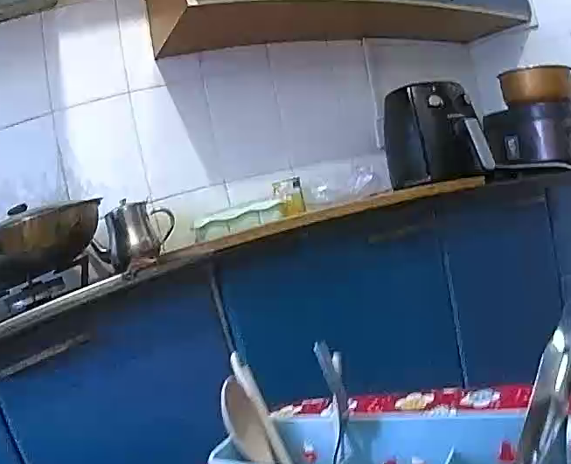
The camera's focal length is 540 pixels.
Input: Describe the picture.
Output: A tilted view of a kitchen with blue cabinets, a white tiled wall, a pan on a stove, a metal kettle and a black air fryer on the counter, and a light blue holder with utensils in the foreground.
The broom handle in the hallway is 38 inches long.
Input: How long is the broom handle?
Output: The broom handle is 38 inches long.
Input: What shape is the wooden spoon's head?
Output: Oval
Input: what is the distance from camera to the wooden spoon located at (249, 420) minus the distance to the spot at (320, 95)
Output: -124cm
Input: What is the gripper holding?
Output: No gripper holding anything can be clearly seen in this view.
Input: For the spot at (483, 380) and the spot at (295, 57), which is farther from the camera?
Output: the spot at (295, 57)
